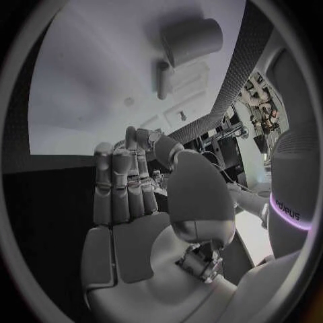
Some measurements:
> What's the as-the-crow-flies distance from the spot at pixel (218, 80) to the spot at pixel (97, 100) (meters)?
Roughly 0.237 metres in a straight line.
> Can you tell me whether the spot at pixel (229, 157) or the spot at pixel (178, 125) is closer to the camera?
It looks like the spot at pixel (178, 125) is nearer.
> What depth does the camera see the spot at pixel (218, 80) at (meters)?
I'd estimate 0.146 metres.
> Which of the spot at pixel (181, 112) and the spot at pixel (97, 100) is the camera farther from?
Looks like the spot at pixel (181, 112).
> What's the distance to the spot at pixel (147, 76) from the camera position (meters)?
The spot at pixel (147, 76) sits about 0.105 metres away.
> How far away from the viewer does the spot at pixel (186, 74) sit (meters)?
0.115 metres.
